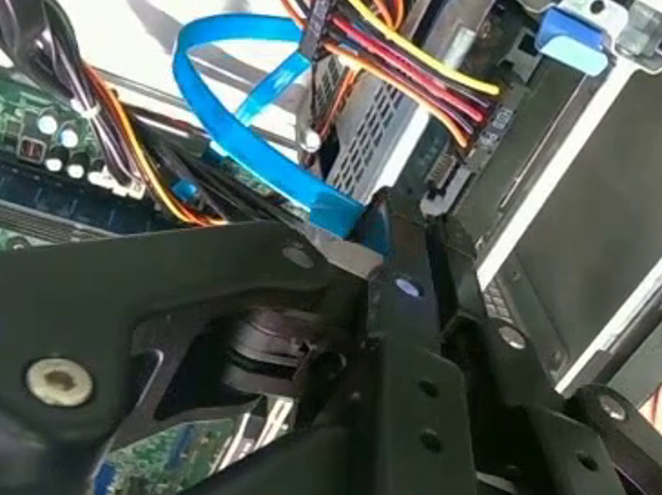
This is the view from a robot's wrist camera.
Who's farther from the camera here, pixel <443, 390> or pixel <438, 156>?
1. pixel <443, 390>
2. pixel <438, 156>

2

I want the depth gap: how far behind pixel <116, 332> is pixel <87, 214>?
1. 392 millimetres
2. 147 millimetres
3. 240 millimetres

3

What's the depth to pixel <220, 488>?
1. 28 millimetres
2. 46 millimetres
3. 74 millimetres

3

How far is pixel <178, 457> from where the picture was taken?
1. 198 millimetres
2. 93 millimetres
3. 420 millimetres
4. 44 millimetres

3

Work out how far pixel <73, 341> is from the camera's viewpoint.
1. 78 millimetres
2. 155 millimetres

1

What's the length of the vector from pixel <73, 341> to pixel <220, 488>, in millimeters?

22 millimetres

